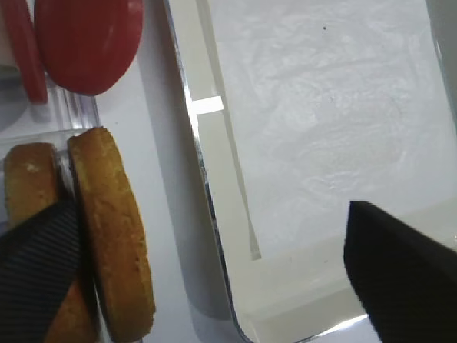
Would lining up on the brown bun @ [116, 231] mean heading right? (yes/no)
No
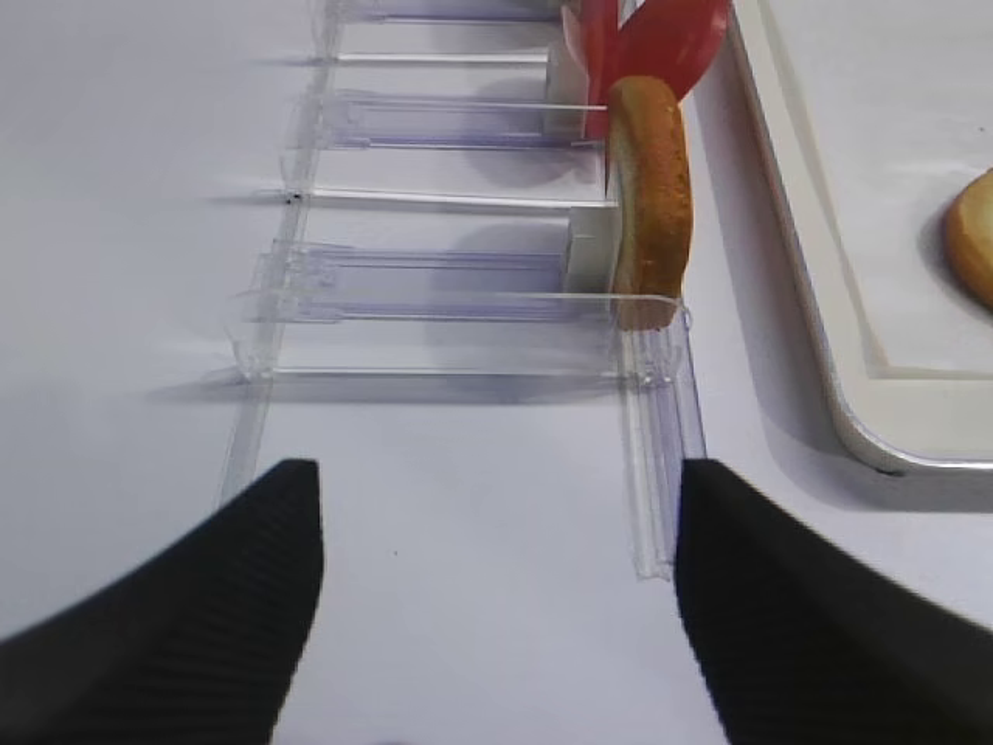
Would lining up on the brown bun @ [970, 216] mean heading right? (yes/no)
Yes
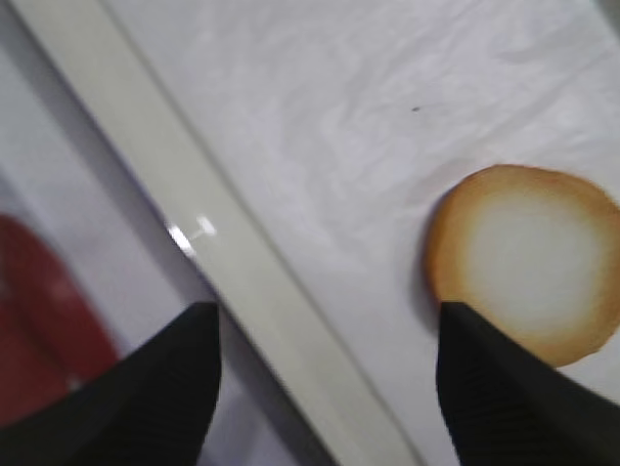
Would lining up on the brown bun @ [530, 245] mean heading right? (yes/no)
Yes
